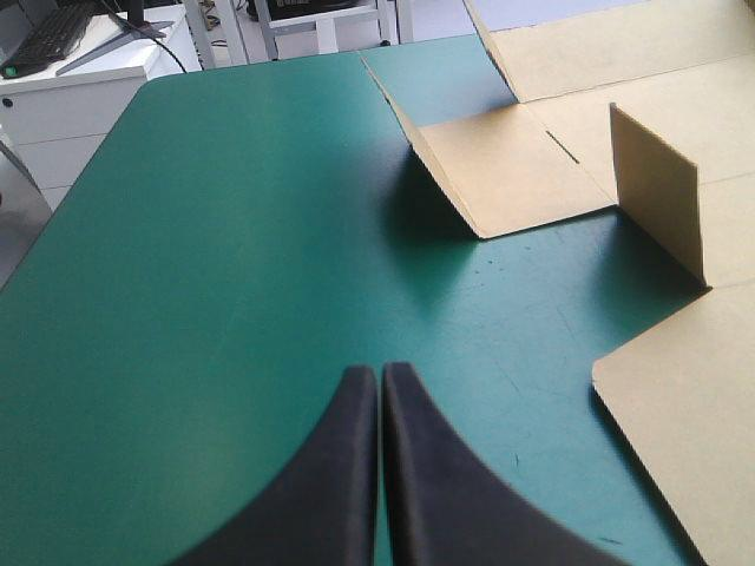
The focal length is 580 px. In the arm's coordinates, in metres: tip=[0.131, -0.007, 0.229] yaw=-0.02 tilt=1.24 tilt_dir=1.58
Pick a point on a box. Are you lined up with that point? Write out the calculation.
Box: at (519, 177)
Spot straight below the gripper: below the image
Gap right in the image ~ 0.105 m
Gap up in the image ~ 0.326 m
Image right, in the arm's axes = (cos(yaw), sin(yaw)) = (cos(-0.02), sin(-0.02)) = (1.000, -0.020)
Image up, in the arm's axes = (-sin(yaw), cos(yaw)) = (0.020, 1.000)
Move = gap right * image right + gap up * image up = 0.105 * (1.000, -0.020) + 0.326 * (0.020, 1.000) = (0.112, 0.324) m
New position = tip + move = (0.131, -0.007) + (0.112, 0.324) = (0.243, 0.317) m
Length of the move = sqrt(0.112**2 + 0.324**2) = 0.343 m
Lined up (within 0.02 m)? 0.343 >= 0.02, so no
